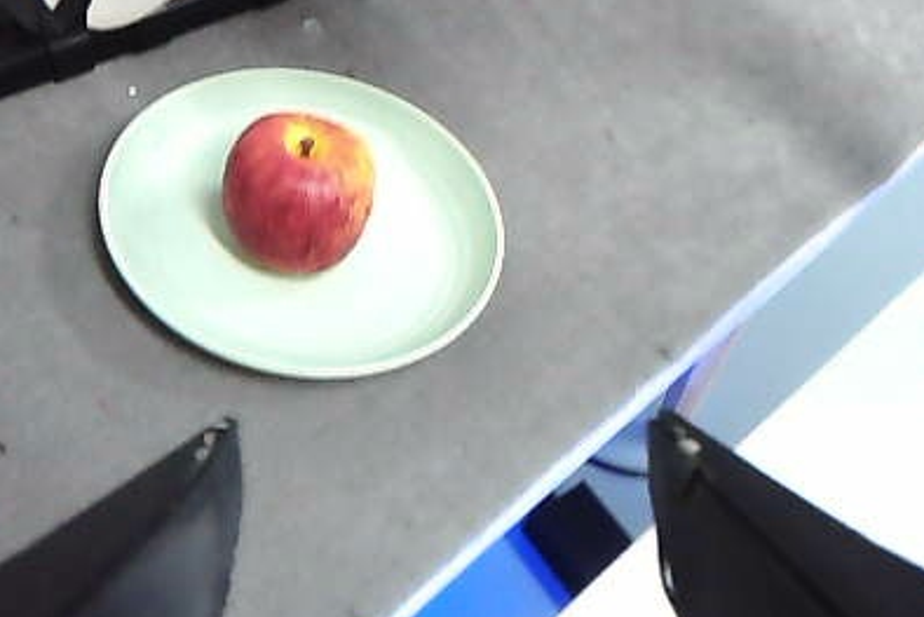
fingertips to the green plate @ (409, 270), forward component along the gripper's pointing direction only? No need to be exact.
~40 centimetres.
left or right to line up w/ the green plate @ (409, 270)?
Left.
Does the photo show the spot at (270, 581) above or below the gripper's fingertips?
Below.
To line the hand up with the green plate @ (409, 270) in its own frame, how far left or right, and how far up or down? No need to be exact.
2 centimetres left, 14 centimetres down.
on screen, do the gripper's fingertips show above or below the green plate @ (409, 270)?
Below.
